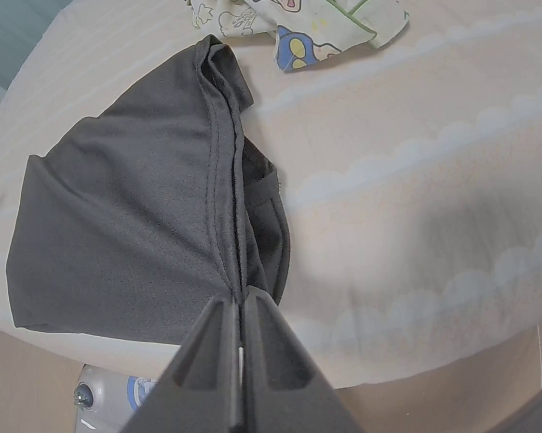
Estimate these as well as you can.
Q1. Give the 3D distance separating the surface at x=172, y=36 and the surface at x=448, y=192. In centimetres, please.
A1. 32.7

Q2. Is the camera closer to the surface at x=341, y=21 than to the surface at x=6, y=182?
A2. Yes

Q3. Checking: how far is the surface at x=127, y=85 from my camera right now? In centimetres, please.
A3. 24.2

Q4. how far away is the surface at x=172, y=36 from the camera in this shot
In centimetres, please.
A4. 24.4

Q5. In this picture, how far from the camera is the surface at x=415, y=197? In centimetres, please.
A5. 12.6

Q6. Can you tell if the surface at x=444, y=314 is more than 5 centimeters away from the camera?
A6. Yes

